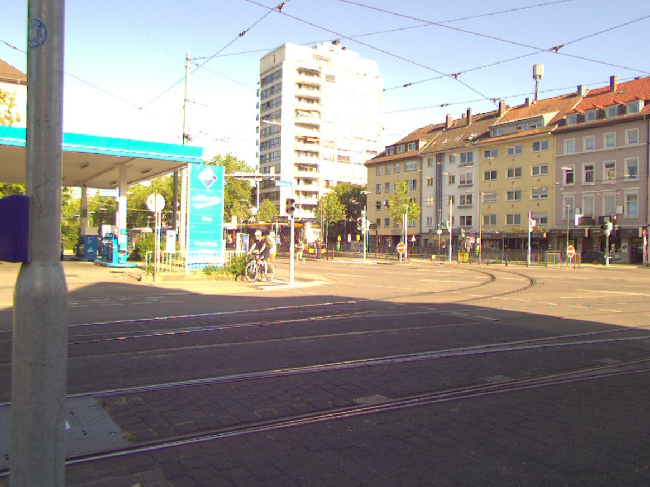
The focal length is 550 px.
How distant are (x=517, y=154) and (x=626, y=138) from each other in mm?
12647

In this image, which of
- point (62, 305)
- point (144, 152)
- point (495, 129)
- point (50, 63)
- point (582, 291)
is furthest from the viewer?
point (495, 129)

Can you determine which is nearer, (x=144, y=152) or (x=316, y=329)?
(x=316, y=329)

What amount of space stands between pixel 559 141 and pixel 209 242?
55.8 meters

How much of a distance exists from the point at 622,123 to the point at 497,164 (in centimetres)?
1529

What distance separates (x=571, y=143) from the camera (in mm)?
63753

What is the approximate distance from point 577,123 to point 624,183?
823cm

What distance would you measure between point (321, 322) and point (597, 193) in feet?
198

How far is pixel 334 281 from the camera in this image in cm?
1829

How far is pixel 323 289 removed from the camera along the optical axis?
1512cm

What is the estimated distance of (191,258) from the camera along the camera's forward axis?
19328mm

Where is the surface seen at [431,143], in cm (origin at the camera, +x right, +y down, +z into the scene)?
(1521, -1399, 8114)

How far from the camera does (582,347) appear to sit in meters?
7.39

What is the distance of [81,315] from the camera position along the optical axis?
29.7 feet

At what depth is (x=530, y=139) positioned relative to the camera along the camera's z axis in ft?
225

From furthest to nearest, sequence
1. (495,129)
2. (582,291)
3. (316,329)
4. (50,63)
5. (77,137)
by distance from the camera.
(495,129), (77,137), (582,291), (316,329), (50,63)

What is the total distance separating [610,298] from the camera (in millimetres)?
13962

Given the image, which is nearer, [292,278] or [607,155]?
[292,278]

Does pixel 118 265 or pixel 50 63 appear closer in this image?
pixel 50 63

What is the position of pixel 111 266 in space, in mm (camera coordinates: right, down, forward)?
(-8802, 930, 21971)

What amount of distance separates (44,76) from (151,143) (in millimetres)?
22181

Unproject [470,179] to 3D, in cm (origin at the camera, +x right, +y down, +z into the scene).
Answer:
(1925, -824, 7517)

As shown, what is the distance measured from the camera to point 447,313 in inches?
406
